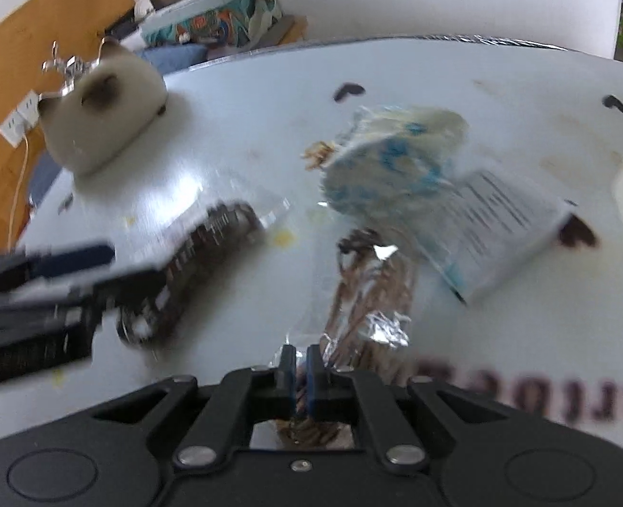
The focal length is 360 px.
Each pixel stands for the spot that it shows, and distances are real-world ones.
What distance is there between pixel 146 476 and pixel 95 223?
343 mm

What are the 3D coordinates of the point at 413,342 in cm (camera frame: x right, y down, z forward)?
(5.2, 4.5, 17.2)

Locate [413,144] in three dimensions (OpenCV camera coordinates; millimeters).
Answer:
(51, -55, 168)

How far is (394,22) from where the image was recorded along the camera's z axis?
38.27 inches

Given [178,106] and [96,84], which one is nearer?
[96,84]

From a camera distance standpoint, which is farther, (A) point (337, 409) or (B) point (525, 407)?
(B) point (525, 407)

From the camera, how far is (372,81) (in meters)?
0.30

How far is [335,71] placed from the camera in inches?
12.91

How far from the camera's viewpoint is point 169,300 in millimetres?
211

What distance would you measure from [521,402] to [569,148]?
18.5cm

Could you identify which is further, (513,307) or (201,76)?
(201,76)

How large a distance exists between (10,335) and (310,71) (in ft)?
1.16

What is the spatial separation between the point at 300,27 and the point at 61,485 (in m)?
1.28

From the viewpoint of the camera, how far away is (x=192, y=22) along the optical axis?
0.82m

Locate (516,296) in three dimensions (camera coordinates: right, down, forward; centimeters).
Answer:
(11.0, 2.2, 16.7)

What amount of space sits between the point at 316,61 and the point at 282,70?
1.56 inches

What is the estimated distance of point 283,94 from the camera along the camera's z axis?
330 millimetres

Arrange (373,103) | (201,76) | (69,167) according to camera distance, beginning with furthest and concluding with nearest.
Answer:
1. (201,76)
2. (69,167)
3. (373,103)

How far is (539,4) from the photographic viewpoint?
714 millimetres

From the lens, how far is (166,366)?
20.6 cm

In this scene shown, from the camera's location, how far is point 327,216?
0.23 m

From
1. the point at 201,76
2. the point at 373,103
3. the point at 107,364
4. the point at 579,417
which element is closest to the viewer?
the point at 579,417
